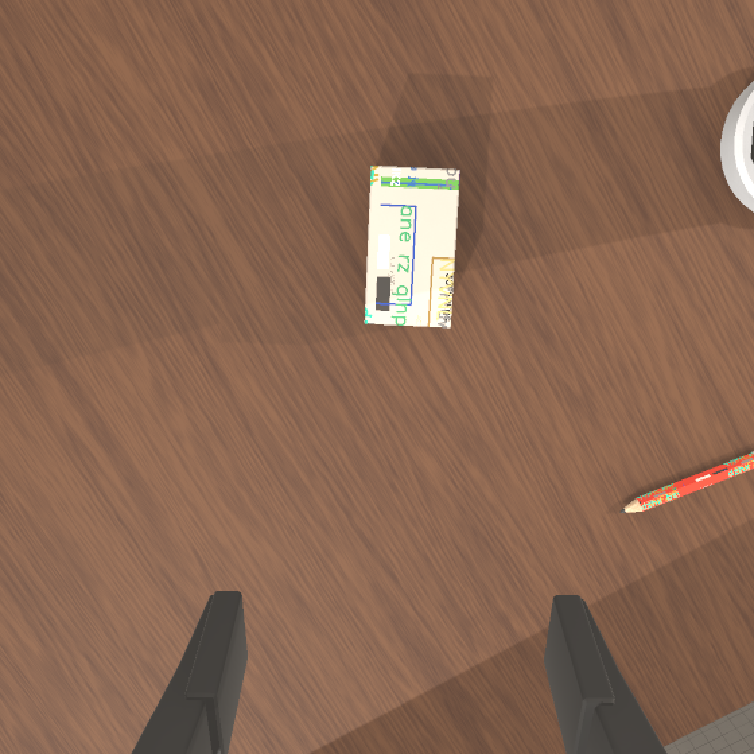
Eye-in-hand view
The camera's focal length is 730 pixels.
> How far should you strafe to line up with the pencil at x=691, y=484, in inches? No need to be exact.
Roughly 7 inches right.
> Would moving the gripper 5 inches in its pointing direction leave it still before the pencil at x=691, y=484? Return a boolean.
True
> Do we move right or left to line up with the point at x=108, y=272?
left
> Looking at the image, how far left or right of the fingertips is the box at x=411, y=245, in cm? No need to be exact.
Something like 1 centimetre right.
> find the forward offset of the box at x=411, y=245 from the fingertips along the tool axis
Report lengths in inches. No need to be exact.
Approx. 10 inches.
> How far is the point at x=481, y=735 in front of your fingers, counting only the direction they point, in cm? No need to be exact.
Estimated 22 centimetres.
